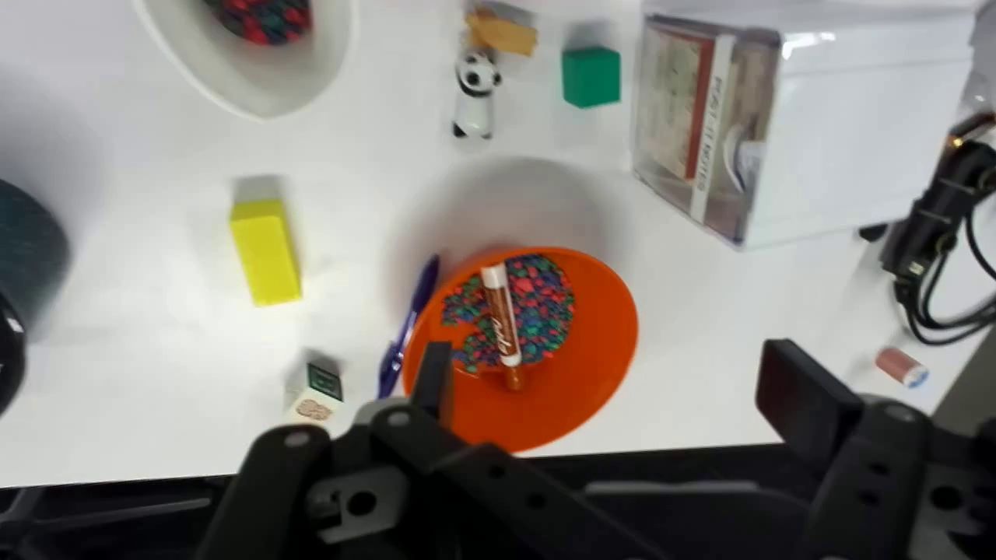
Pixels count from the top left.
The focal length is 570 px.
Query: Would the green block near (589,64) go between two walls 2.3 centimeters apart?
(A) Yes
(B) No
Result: (B)
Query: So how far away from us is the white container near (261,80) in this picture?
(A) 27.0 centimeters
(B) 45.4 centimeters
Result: (A)
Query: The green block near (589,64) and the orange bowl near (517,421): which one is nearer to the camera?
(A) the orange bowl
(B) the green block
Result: (B)
